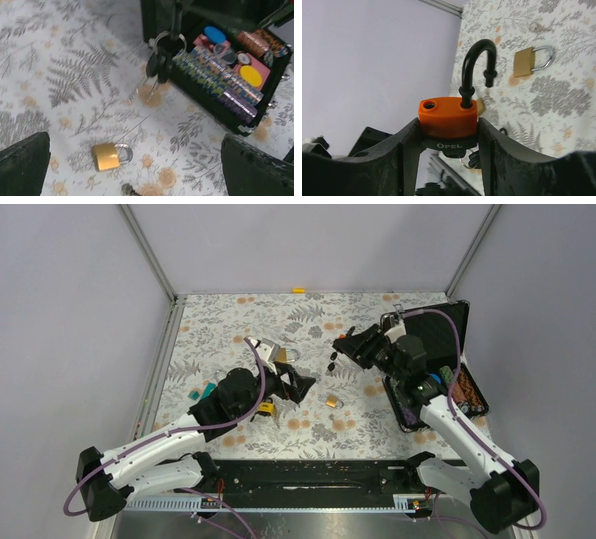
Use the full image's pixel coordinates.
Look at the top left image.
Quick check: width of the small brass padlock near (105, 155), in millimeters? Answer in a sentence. The small brass padlock near (105, 155) measures 36 millimeters across.
